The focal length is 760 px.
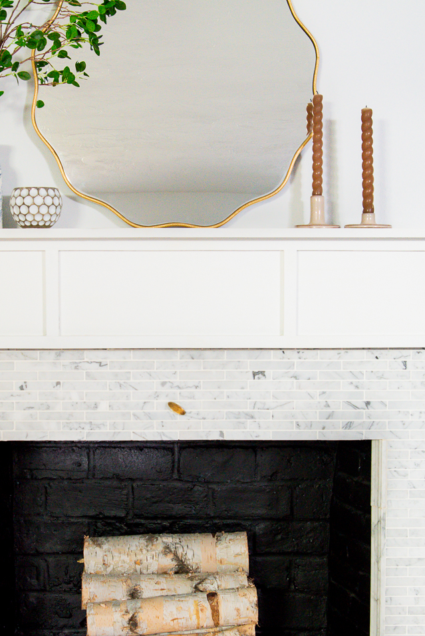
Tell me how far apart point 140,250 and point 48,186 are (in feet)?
1.24

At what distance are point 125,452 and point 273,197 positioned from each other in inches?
34.7

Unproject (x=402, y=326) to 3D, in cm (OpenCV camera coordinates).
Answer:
(49, 3, 201)

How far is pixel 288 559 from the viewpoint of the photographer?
7.73ft

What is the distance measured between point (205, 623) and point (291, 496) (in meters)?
0.50

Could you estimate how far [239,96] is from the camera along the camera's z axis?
2157 mm

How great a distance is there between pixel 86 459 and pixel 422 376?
103cm

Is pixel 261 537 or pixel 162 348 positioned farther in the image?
pixel 261 537

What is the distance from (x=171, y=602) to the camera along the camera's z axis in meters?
2.05

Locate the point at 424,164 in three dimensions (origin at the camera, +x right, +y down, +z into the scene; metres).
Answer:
(0.58, -0.42, 2.22)

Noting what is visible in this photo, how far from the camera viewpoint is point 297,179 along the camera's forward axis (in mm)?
2198

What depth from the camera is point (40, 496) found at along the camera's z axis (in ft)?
7.63

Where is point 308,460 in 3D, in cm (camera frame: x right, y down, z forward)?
(30, 45, 237)

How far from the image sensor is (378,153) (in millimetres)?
2211

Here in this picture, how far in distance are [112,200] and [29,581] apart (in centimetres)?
121

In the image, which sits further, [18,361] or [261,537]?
[261,537]

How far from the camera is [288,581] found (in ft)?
7.72

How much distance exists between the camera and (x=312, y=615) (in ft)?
7.73

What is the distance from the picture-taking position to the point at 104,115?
2.11 m

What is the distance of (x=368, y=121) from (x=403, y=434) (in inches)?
31.9
